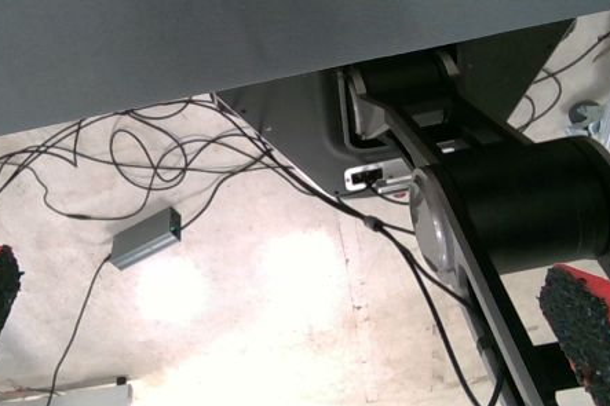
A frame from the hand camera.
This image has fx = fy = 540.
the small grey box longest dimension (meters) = 0.21
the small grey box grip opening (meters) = 0.09
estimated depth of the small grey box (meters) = 1.30
